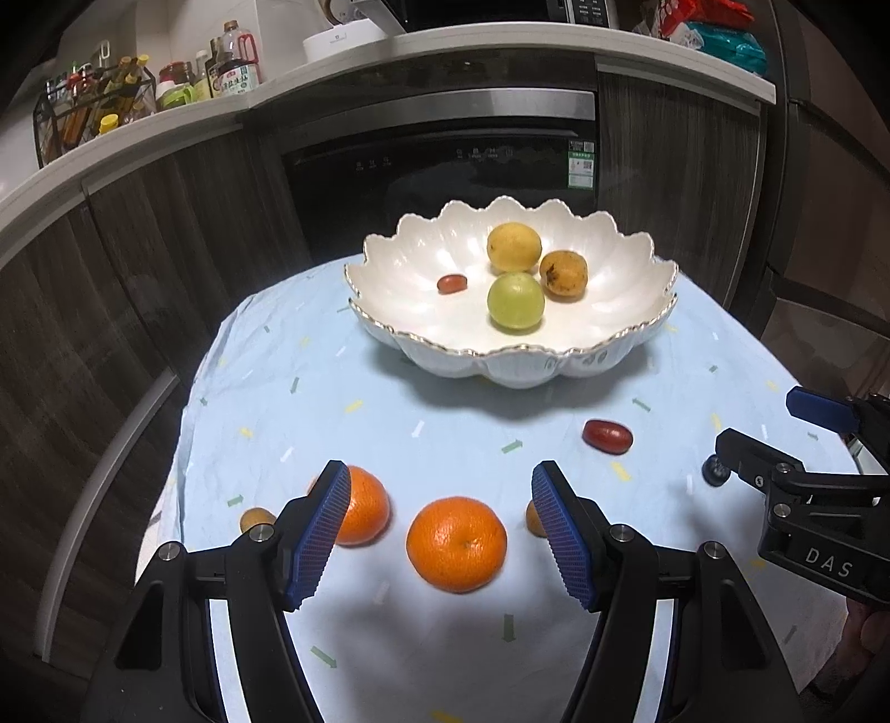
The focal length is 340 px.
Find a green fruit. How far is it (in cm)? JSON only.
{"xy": [514, 295], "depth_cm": 25.7}
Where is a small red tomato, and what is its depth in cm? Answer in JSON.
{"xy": [613, 437], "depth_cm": 18.9}
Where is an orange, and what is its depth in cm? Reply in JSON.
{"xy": [455, 543], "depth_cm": 13.7}
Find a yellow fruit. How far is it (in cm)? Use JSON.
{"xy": [514, 244], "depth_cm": 31.1}
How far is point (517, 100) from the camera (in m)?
0.387
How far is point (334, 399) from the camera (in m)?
0.255
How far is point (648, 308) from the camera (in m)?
0.232
